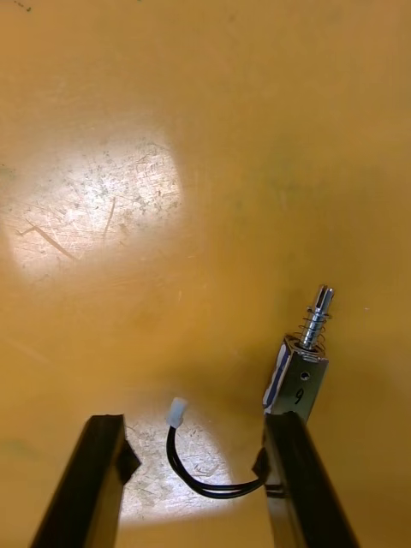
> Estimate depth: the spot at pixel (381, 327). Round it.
13 cm
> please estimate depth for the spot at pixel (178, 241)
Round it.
12 cm
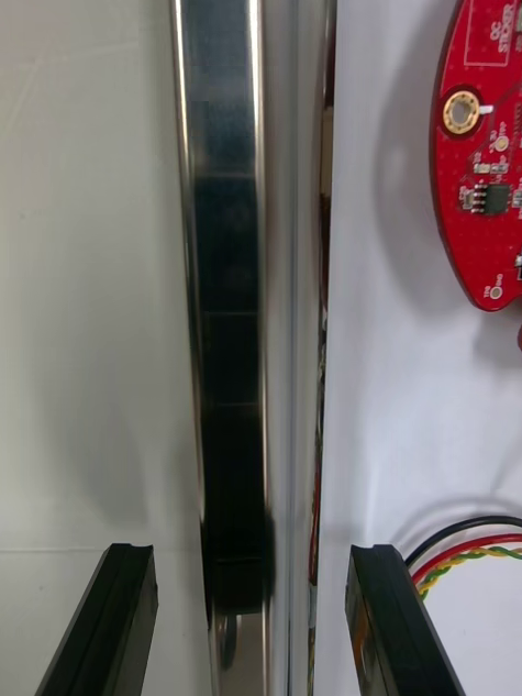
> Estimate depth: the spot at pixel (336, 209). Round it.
9 cm
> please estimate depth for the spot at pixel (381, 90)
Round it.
8 cm
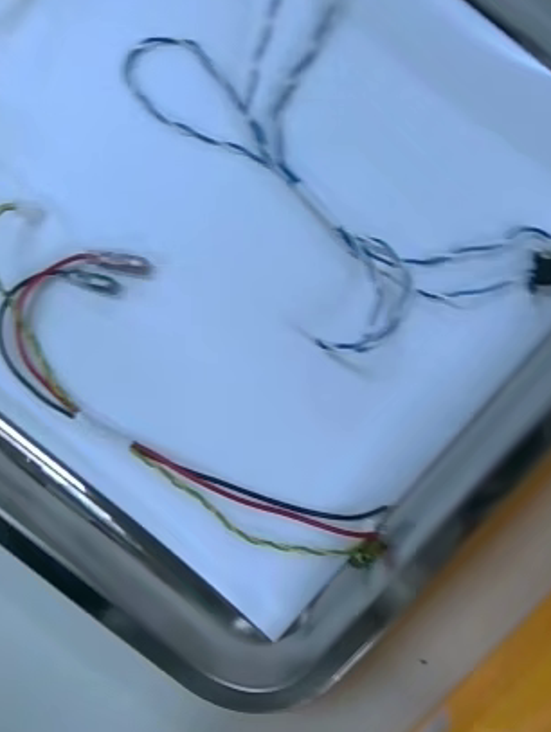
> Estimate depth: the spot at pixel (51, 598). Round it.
30 cm
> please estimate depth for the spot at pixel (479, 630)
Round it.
26 cm
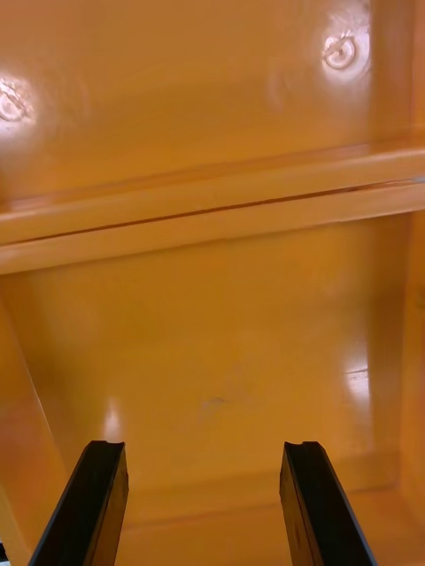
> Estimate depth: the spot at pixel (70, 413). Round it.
29 cm
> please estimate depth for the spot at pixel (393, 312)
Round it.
27 cm
